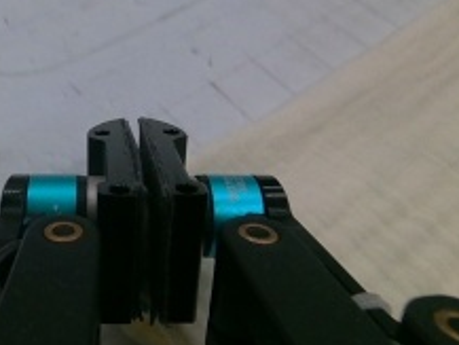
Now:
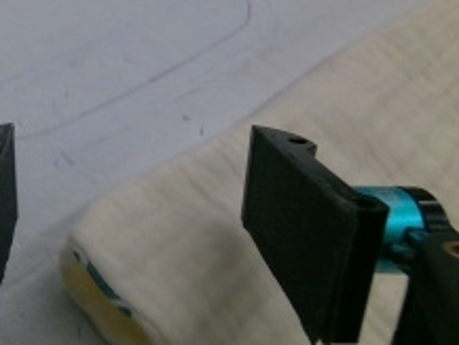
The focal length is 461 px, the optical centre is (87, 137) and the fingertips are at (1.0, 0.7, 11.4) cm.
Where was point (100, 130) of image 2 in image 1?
[108, 64]
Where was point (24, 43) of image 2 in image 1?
out of view
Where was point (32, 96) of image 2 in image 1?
[44, 36]
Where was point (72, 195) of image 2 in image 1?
[80, 122]
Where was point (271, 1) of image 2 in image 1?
out of view
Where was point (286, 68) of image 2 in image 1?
[302, 2]
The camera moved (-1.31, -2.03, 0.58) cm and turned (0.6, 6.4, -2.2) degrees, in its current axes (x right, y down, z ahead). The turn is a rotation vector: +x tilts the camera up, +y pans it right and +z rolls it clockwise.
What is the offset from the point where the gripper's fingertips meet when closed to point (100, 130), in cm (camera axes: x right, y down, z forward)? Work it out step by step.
In image 1: (108, 64)
Lens distortion: small
Corrected for the turn = (108, 64) rotated by (-0.6, -6.4, 2.2) degrees = (59, 69)
Parallax in y = 69 - 130 = -61 px
Pixels from centre = 69 - 137 = -68 px
Depth = (focal length * move down - pixels from centre * move ahead) / parallax = (461 * (-2.03) - (-68) * 0.58) / (-61) = (-935.83 - (-39.44)) / (-61) = -896.39 / (-61) = 14.7 cm
Right of the camera = (x - centre x) * depth / focal length = (100 - 87) * 14.7 / 461 = 0.4 cm
Down from the camera = (y - centre y) * depth / focal length = (130 - 137) * 14.7 / 461 = -0.2 cm
Offset = (right, down, depth) - fingertips = (0.4, -0.2, 14.7) - (1.0, 0.7, 11.4) = (-0.6, -0.9, 3.3) cm
Between the fingers? no
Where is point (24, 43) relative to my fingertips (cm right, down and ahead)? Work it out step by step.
In image 1: out of view, so can't triangulate
Depth by eye: about 16.3 cm
Right of the camera = (x - centre x) * depth / focal length = (24 - 87) * 16.3 / 461 = -2.2 cm
Down from the camera = (y - centre y) * depth / focal length = (43 - 137) * 16.3 / 461 = -3.3 cm
Offset = (right, down, depth) - fingertips = (-2.2, -3.3, 16.3) - (1.0, 0.7, 11.4) = (-3.2, -4.0, 4.9) cm
Between the fingers? no
